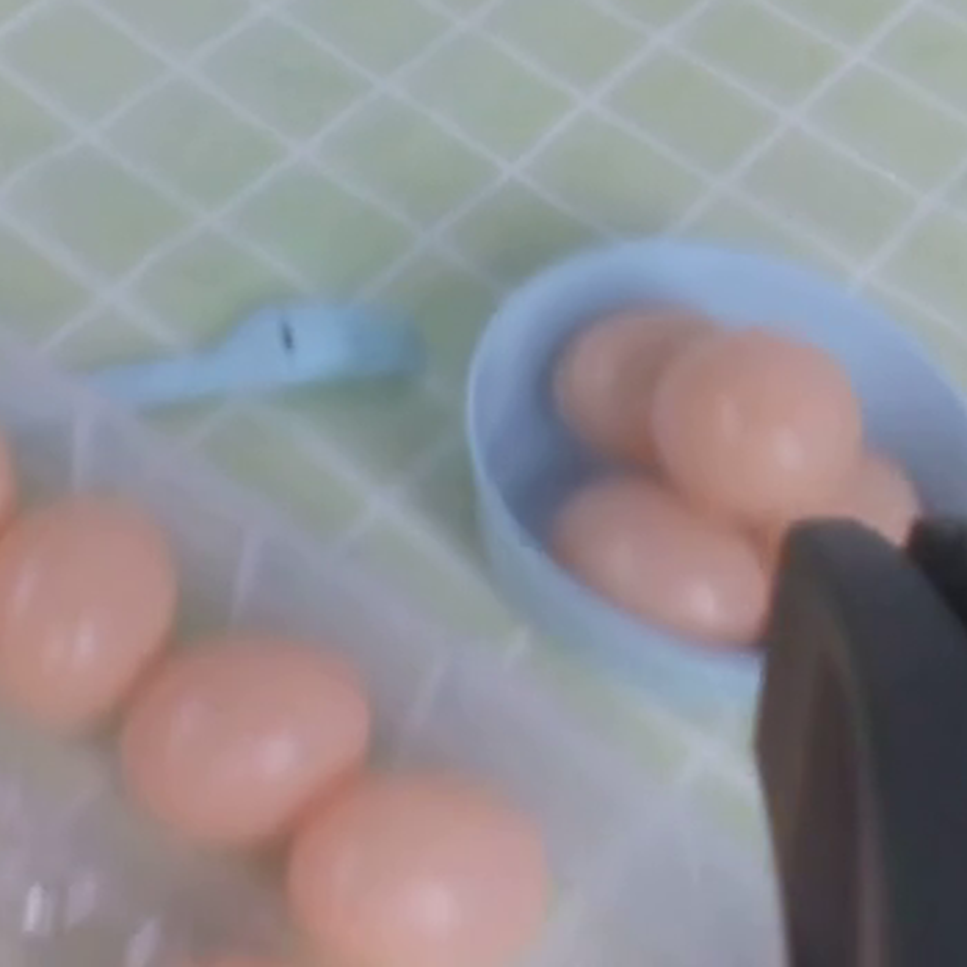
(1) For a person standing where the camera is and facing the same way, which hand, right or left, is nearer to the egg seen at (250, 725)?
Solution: left
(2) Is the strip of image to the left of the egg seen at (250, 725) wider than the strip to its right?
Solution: no
